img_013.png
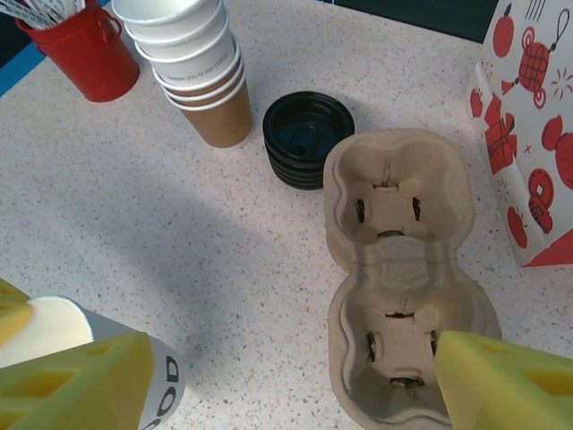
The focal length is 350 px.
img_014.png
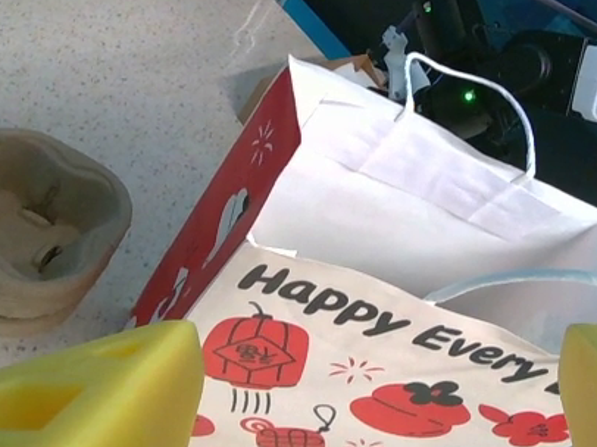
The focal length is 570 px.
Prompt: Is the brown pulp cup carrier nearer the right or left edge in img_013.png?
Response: right

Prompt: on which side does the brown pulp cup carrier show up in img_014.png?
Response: left

